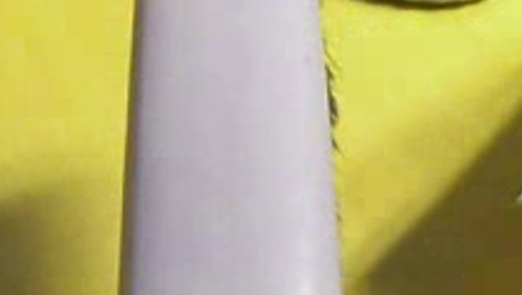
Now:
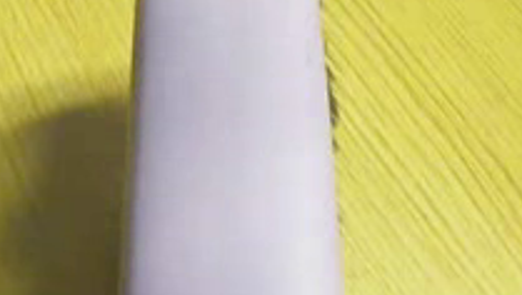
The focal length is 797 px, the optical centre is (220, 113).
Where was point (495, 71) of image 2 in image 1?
out of view
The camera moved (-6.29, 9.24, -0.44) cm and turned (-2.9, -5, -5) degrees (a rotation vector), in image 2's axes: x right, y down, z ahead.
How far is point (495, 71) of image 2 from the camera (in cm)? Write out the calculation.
Match in image 1: out of view, so can't triangulate
Depth by eye ~ 27.7 cm
